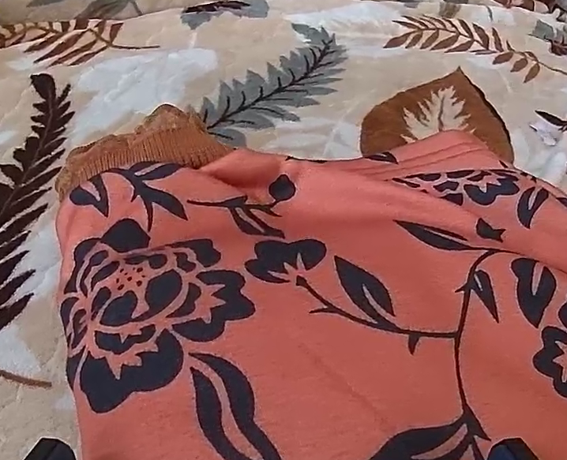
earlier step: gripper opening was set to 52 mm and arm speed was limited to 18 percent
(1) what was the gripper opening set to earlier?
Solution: the gripper opening was set to 52 mm.
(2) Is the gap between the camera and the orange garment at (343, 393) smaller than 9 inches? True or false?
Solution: True.
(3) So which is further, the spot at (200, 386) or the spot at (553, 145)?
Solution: The spot at (553, 145).
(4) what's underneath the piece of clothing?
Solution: a beige leaf-print blanket
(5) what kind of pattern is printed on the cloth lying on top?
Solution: dark flowers, stems and leaves
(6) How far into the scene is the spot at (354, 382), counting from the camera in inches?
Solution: 4.7 inches.
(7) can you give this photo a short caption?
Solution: An orange floral garment lies on a beige blanket with a leaf print.
